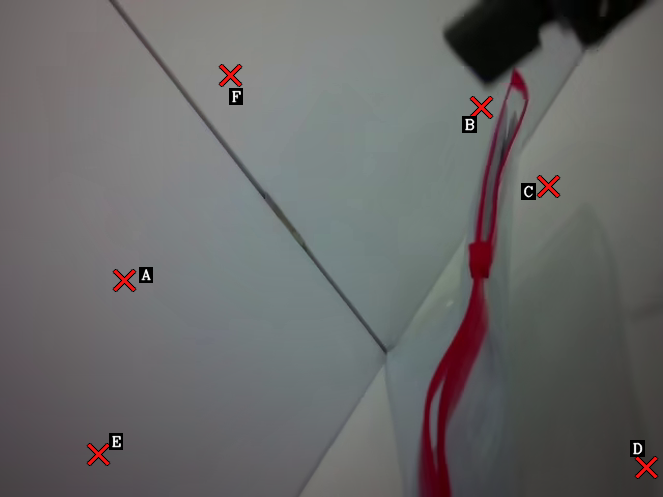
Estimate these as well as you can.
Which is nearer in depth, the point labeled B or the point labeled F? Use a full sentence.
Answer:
From the camera's viewpoint, the closer of the point labeled B and the point labeled F is the point labeled F.
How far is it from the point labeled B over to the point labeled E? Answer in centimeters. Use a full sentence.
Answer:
The Euclidean distance from the point labeled B to the point labeled E measures 37.1cm.
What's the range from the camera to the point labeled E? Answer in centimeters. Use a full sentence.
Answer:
The point labeled E sits 32.6cm from the camera.
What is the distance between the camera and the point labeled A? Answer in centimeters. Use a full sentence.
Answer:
In this image, the depth of the point labeled A is roughly 32.5cm.
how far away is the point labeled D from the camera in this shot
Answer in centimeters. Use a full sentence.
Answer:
As far as I can tell, the point labeled D is 31.6cm from the camera.
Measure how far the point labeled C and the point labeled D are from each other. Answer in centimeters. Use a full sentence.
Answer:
The actual distance between the point labeled C and the point labeled D is close to 24.1cm.
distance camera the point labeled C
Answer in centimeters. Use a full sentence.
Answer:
The camera is separated from the point labeled C by 49.7cm.
